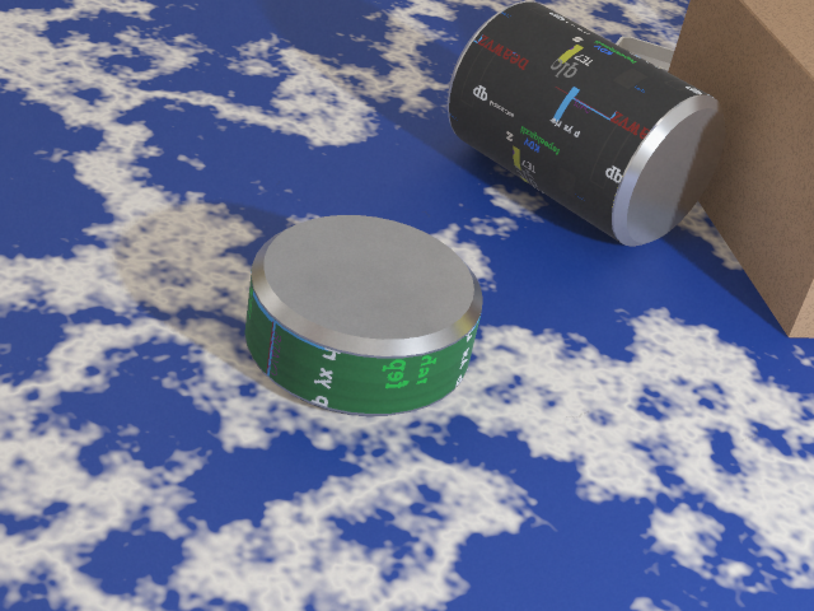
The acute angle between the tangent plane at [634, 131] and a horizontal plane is 49 degrees.
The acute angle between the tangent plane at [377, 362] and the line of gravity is 2 degrees.
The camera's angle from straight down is 54 degrees.
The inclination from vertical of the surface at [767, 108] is 0 degrees.
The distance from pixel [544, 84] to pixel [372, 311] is 165 millimetres.
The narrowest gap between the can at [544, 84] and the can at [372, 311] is 87 millimetres.
